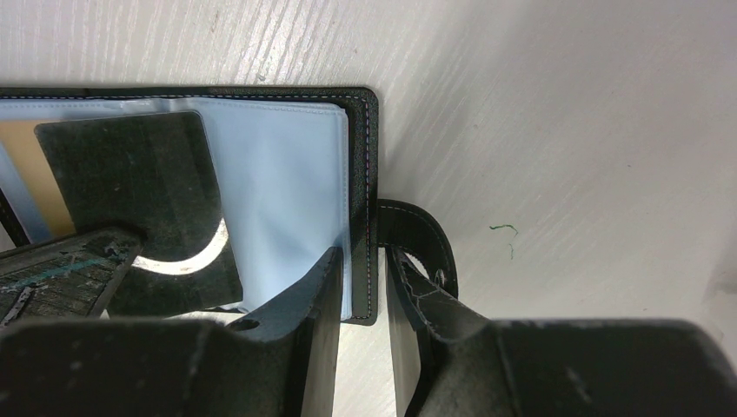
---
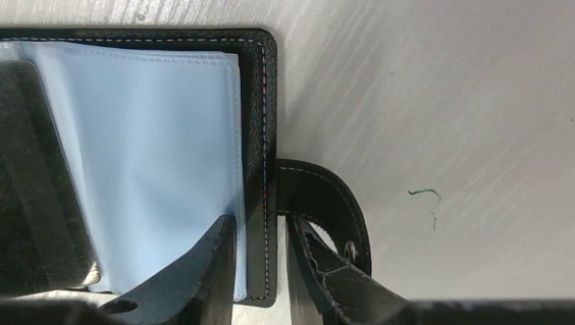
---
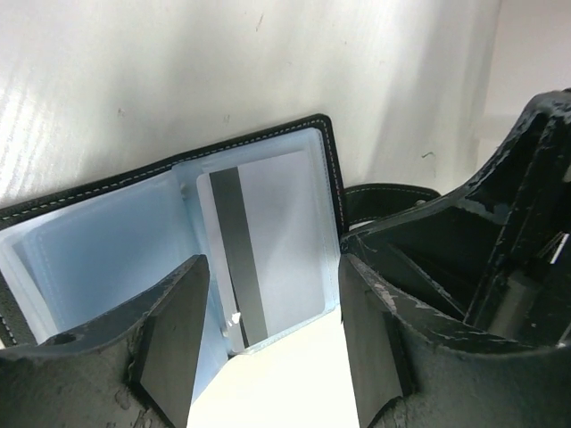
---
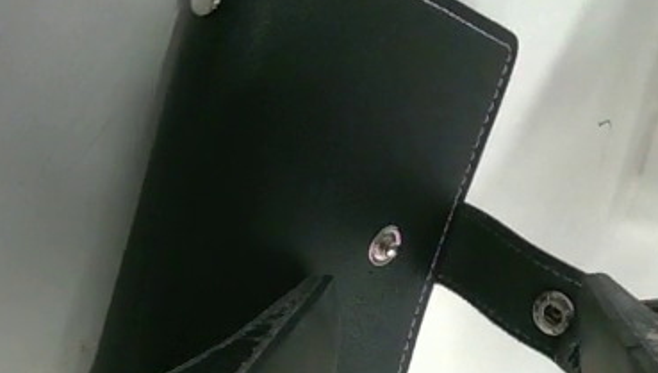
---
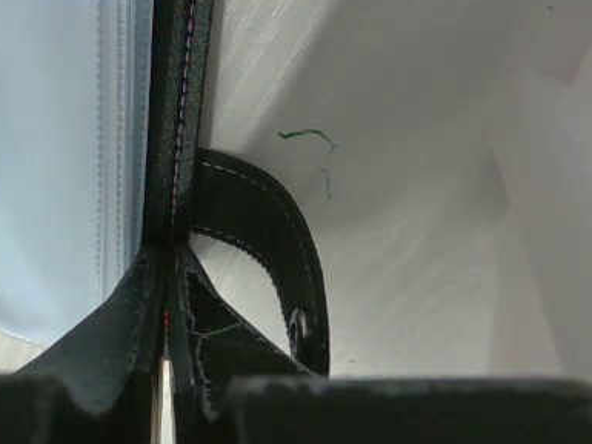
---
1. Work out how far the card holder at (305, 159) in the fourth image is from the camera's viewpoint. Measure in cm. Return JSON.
{"result_cm": 14.0}
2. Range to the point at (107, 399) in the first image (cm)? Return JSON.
{"result_cm": 3.0}
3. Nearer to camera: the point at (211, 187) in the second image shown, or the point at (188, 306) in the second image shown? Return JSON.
{"result": "point at (188, 306) in the second image shown"}
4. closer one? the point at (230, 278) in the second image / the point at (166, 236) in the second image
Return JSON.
{"result": "point at (230, 278) in the second image"}
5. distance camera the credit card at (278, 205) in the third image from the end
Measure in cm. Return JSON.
{"result_cm": 17.6}
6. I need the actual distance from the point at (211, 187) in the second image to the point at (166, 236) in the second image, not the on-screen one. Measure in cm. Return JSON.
{"result_cm": 2.7}
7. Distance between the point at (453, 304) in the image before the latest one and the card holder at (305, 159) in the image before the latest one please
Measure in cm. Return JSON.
{"result_cm": 9.3}
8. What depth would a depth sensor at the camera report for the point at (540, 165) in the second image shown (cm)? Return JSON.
{"result_cm": 13.9}
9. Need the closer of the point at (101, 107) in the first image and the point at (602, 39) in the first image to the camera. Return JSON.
{"result": "point at (602, 39) in the first image"}
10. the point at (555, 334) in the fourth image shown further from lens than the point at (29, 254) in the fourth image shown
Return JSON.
{"result": true}
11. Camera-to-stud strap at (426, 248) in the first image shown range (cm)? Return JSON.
{"result_cm": 14.9}
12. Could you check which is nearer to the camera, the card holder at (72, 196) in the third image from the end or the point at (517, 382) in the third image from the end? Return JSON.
{"result": "point at (517, 382) in the third image from the end"}
